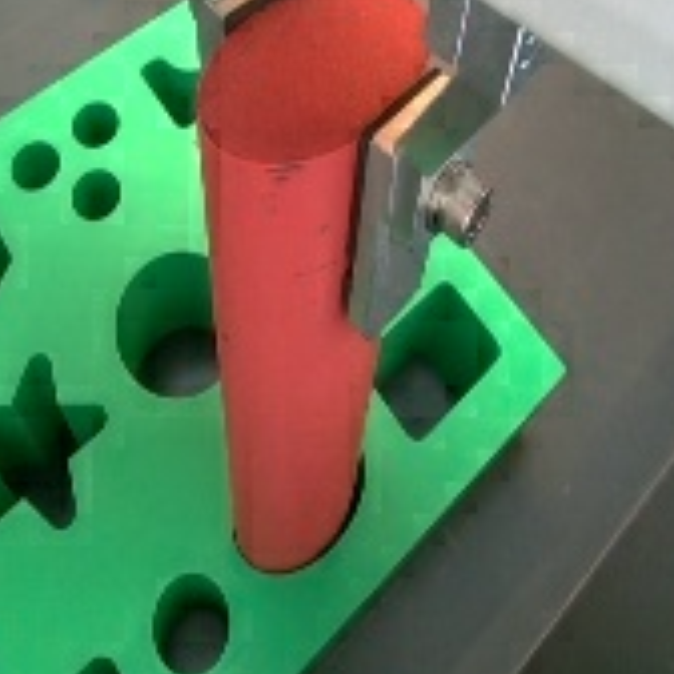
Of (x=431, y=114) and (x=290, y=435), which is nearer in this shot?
(x=431, y=114)

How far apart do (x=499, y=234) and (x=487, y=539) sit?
0.130 meters

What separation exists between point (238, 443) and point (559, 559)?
17.9cm

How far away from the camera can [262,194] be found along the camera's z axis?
11.1 cm

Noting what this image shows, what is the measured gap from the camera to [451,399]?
1.019 ft

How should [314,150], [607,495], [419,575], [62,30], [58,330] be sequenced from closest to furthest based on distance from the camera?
[314,150], [58,330], [419,575], [607,495], [62,30]

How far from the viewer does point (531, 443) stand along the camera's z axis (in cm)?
30.9

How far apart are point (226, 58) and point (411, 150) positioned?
0.041 m

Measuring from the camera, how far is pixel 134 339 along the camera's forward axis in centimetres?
27.6

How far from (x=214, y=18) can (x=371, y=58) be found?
0.032m

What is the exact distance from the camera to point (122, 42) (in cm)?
30.7

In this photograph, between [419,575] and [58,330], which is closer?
[58,330]

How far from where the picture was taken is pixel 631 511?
0.304 meters

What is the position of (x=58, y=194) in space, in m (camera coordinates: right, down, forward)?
(-0.124, -0.048, 0.270)

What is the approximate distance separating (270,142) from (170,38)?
23.3cm

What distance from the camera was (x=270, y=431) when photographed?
0.164 m

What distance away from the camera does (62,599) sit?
209 millimetres

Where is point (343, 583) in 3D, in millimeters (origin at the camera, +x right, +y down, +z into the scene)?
(2, 66, 225)

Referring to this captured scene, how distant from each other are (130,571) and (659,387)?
10.42 inches

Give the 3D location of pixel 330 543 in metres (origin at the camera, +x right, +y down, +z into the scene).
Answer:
(-0.002, 0.056, 0.226)

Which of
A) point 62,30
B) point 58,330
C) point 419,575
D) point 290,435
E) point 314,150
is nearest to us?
point 314,150

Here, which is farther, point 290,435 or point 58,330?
point 58,330

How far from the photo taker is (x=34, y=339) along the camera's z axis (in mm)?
243
